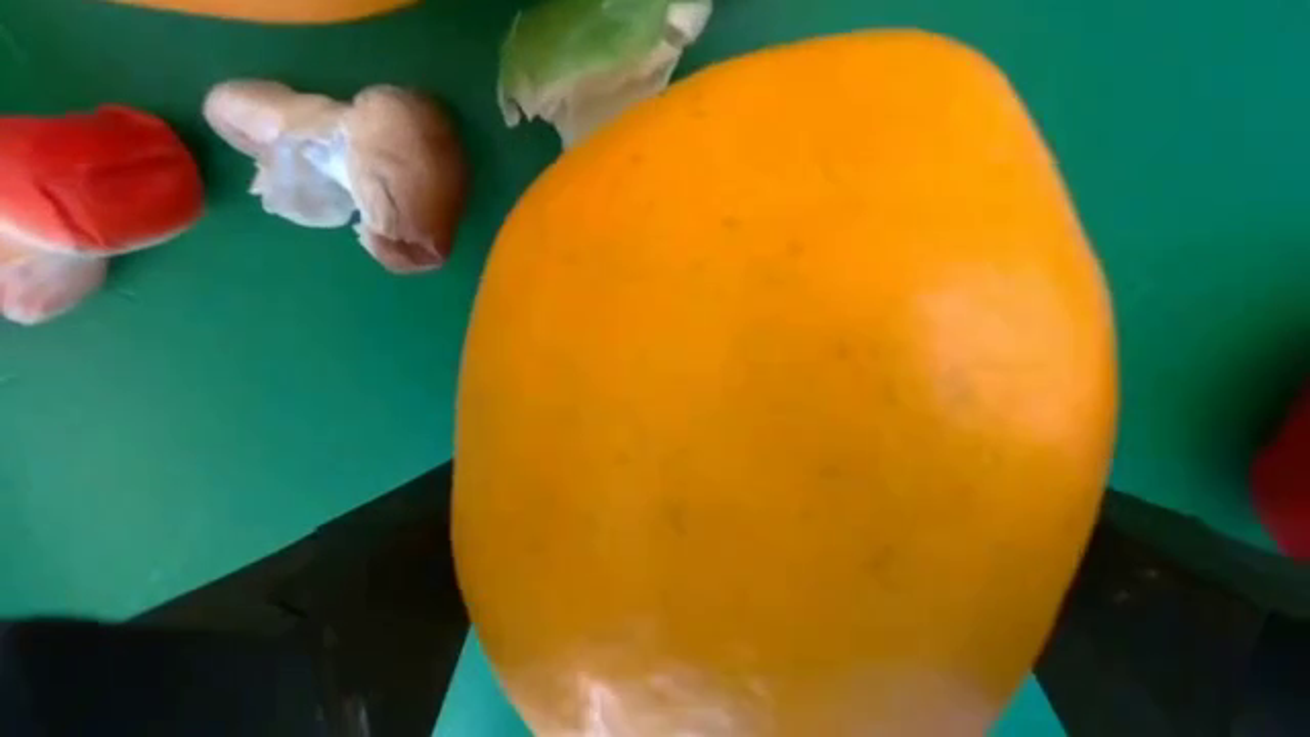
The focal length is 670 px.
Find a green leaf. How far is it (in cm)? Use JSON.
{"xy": [584, 58], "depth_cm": 8.9}
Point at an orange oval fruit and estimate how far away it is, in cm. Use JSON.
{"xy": [789, 389], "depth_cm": 6.0}
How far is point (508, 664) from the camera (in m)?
0.075
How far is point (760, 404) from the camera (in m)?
0.060
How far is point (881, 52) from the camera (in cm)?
6.7
